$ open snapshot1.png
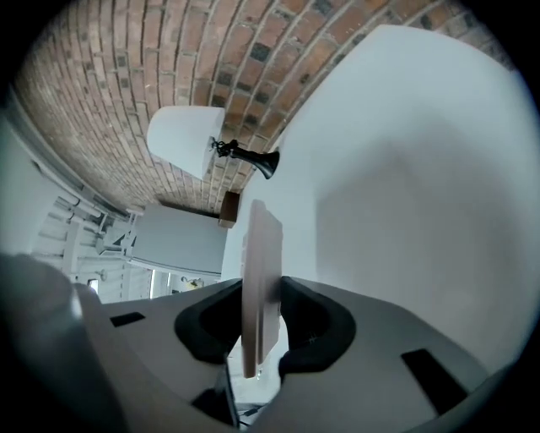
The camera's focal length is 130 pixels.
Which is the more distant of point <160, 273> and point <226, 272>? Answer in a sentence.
Between point <160, 273> and point <226, 272>, the object deeper in the scene is point <160, 273>.
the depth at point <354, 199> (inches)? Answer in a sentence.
Measured from the camera, point <354, 199> is 5.6 inches away.
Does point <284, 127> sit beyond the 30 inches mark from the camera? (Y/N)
N
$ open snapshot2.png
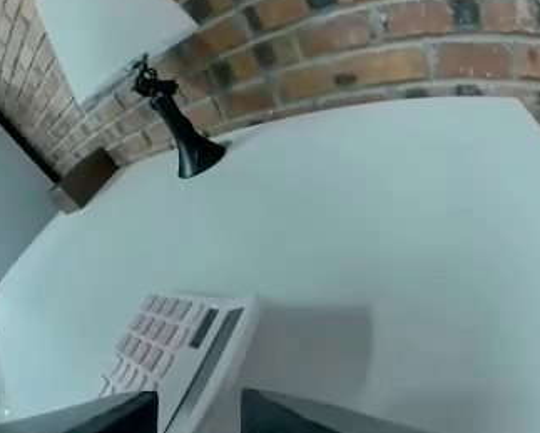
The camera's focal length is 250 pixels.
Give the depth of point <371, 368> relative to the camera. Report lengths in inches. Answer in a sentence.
In this image, the depth of point <371, 368> is roughly 5.3 inches.
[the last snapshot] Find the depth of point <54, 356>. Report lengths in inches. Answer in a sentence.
Point <54, 356> has a depth from the camera of 8.1 inches.
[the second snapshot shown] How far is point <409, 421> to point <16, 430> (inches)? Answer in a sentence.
The distance of point <409, 421> from point <16, 430> is about 6.7 inches.
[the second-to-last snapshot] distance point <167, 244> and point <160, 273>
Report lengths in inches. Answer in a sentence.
A straight line from point <167, 244> to point <160, 273> would be 171.0 inches long.
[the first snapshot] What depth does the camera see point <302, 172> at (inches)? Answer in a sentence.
The camera is separated from point <302, 172> by 10.0 inches.
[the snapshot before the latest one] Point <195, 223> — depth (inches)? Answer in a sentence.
The range from the camera to point <195, 223> is 40.4 inches.
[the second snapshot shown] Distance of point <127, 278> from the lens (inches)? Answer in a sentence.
The z-distance from the camera to point <127, 278> is 10.9 inches.
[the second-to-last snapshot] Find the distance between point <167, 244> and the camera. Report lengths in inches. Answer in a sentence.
The distance from the camera to point <167, 244> comes out to 34.2 inches.
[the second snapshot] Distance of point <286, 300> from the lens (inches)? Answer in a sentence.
The distance from the camera to point <286, 300> comes out to 7.5 inches.
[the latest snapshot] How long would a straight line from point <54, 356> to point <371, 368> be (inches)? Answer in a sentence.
The distance of point <54, 356> from point <371, 368> is about 13.6 inches.
